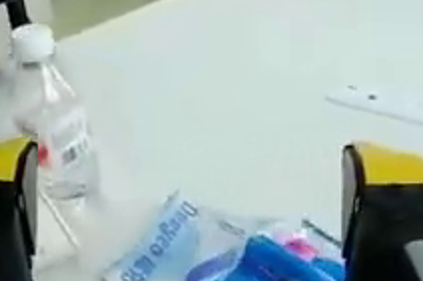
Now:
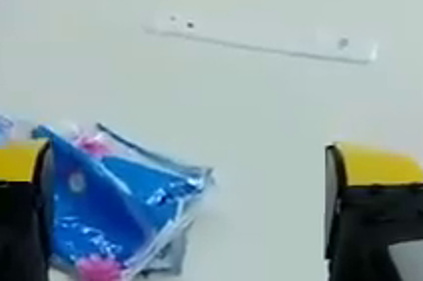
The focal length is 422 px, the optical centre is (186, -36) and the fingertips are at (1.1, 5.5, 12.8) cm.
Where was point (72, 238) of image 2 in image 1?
out of view
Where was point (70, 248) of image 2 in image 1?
out of view
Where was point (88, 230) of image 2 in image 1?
out of view
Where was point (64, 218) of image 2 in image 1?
out of view
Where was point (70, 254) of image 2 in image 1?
out of view
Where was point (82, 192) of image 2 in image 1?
out of view
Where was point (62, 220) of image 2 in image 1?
out of view
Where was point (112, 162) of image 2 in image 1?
[328, 266]
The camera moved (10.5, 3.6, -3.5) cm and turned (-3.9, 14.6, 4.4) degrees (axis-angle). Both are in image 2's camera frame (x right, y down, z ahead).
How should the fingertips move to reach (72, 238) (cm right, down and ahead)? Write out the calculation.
Same point in image 1: out of view, so can't triangulate
Depth by eye ≈ 22.6 cm
Right of the camera ≈ -7.4 cm
Down from the camera ≈ 18.0 cm
From the fingertips = (right, down, depth) - fingertips = (-7.4, 18.0, 22.6) - (1.1, 5.5, 12.8) = (-8.5, 12.5, 9.8) cm
Between the fingers? no
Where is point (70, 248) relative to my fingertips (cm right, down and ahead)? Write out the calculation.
Same point in image 1: out of view, so can't triangulate
Depth by eye ≈ 21.8 cm
Right of the camera ≈ -7.4 cm
Down from the camera ≈ 18.3 cm
From the fingertips = (right, down, depth) - fingertips = (-7.4, 18.3, 21.8) - (1.1, 5.5, 12.8) = (-8.5, 12.8, 9.0) cm
Between the fingers? no
